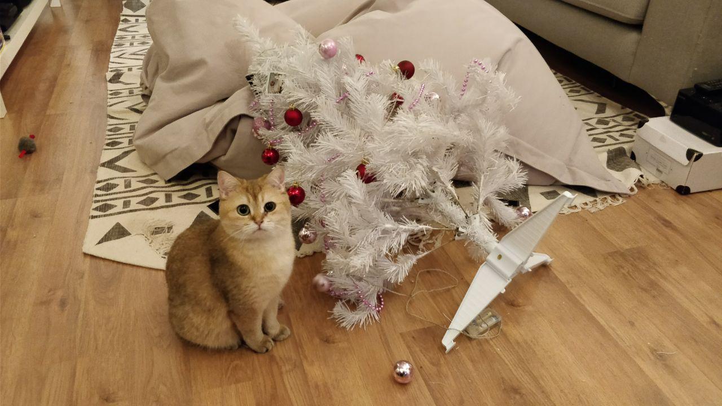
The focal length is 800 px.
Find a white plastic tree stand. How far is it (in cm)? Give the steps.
Location: (505, 265)
Edges: (441, 341), (567, 192)
Apparent span = √((567 - 441)² + (341 - 192)²) = 195 px
Physical span ≈ 37.5 cm
Depth = focal length · physical span / apparent span = 800 · 37.5 / 195 = 153.8 cm
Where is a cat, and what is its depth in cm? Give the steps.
Location: (234, 268)
Edges: (208, 347), (275, 168)
Apparent span = √((275 - 208)² + (347 - 168)²) = 191 px
Physical span ≈ 34.1 cm
Depth = focal length · physical span / apparent span = 800 · 34.1 / 191 = 142.8 cm
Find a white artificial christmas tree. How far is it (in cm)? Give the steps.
Location: (381, 155)
Edges: (235, 23), (484, 253)
Apparent span = √((484 - 235)² + (253 - 23)²) = 339 px
Physical span ≈ 69.6 cm
Depth = focal length · physical span / apparent span = 800 · 69.6 / 339 = 164.2 cm
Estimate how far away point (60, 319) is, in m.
1.587
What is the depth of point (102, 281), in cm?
167.9
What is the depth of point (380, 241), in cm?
156.7
